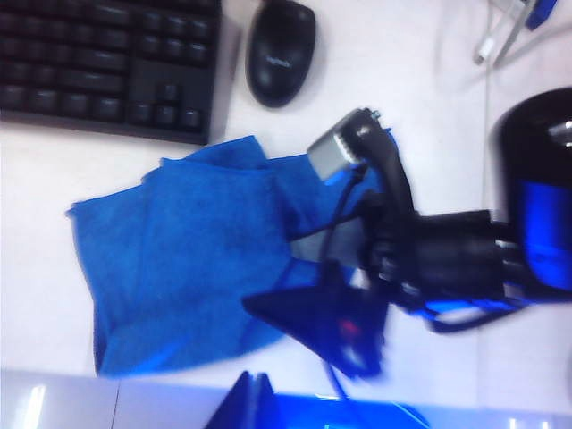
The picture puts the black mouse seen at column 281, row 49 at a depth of 36.6 cm.
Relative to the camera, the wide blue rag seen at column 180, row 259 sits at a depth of 32.5 cm.
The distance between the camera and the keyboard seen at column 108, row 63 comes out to 33.4 cm.
